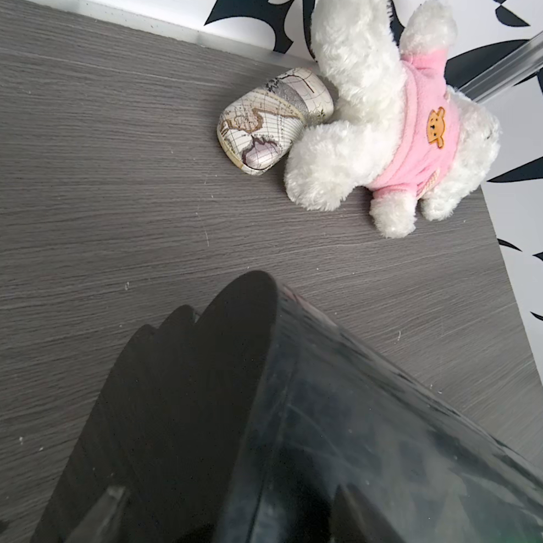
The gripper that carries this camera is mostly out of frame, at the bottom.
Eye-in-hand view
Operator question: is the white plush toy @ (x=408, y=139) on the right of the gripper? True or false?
true
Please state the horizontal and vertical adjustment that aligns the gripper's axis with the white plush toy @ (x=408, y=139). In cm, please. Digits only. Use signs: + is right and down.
19.1, -5.4
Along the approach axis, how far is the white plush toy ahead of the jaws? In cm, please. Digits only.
35.2
